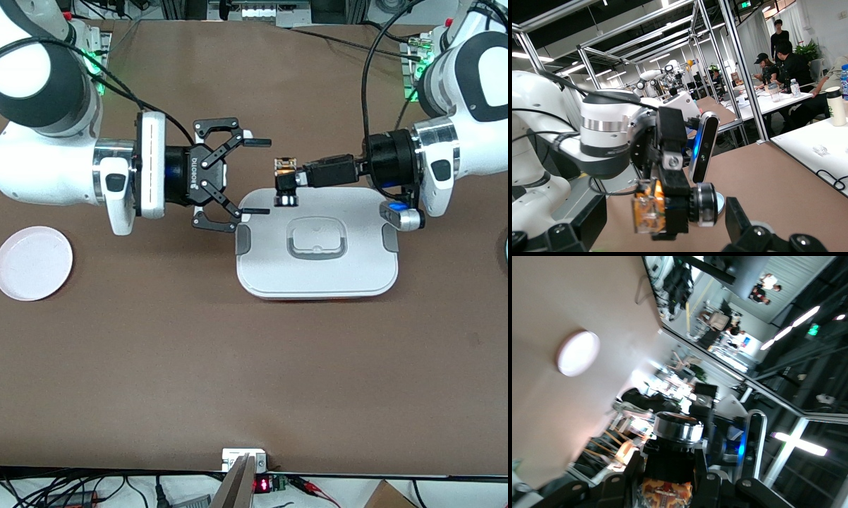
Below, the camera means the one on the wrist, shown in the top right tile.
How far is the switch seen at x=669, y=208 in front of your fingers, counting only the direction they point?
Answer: around 2.3 inches
